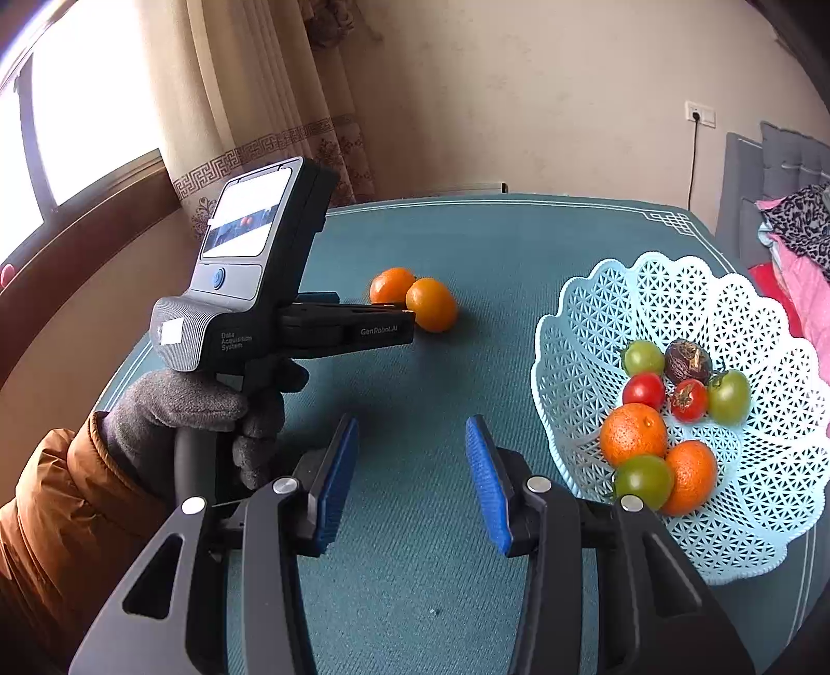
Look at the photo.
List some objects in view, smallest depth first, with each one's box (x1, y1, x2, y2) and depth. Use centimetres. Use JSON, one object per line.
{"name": "green tomato", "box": [614, 455, 674, 511], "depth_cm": 9.7}
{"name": "orange fruit", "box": [599, 403, 668, 468], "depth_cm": 12.3}
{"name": "red tomato", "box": [622, 372, 666, 410], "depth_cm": 14.1}
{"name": "green tomato", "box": [621, 340, 665, 377], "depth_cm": 16.0}

